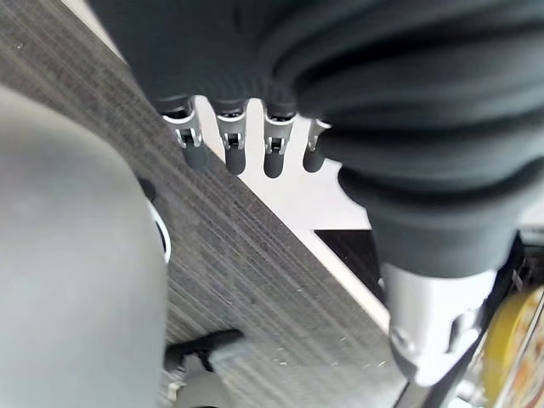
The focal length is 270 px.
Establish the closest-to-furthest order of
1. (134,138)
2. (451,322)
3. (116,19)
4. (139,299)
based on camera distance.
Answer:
(116,19)
(451,322)
(139,299)
(134,138)

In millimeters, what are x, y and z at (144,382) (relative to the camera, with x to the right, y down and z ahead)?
(-73, 88, 144)

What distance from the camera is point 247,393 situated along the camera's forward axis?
26.65 inches

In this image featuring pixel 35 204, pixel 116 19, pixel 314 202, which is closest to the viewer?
pixel 116 19

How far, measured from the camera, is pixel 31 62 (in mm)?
526

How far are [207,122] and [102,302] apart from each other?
19.15 inches

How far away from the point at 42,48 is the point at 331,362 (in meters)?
1.01

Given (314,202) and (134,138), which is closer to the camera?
(314,202)

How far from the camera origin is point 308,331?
0.74m

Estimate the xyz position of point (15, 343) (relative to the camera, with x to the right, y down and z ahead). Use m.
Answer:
(-0.097, 0.046, 0.097)

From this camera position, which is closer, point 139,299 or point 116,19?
point 116,19

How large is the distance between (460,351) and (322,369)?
75.6cm

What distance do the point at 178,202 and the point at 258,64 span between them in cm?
60.2

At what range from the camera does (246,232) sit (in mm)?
677

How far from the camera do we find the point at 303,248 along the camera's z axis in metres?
0.73

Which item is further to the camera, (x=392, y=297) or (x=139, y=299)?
(x=139, y=299)

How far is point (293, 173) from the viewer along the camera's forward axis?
18.06 inches

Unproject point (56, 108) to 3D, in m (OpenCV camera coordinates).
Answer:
(-0.452, -0.225, 0.541)

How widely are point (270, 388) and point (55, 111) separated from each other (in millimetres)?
803

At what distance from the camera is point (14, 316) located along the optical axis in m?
0.10

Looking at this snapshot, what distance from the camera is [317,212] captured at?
514 mm

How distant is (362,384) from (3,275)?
0.92m

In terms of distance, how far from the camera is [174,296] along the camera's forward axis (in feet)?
2.02
